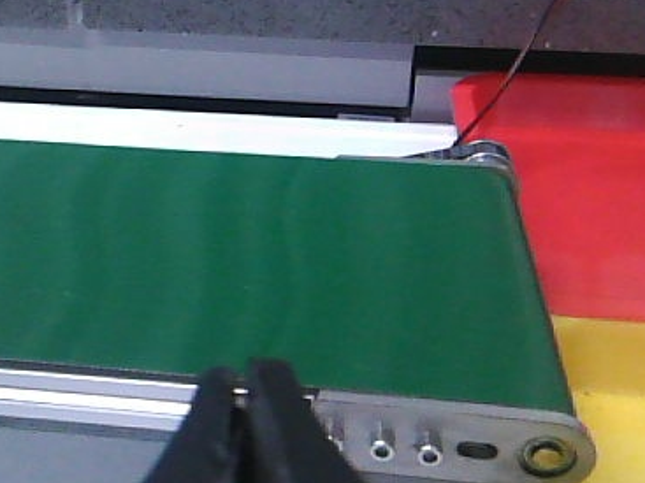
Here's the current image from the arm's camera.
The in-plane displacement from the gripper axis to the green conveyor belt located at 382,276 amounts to 1.8 inches to the right and 2.5 inches down.
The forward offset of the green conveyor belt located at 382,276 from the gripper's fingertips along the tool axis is 7.1 inches.
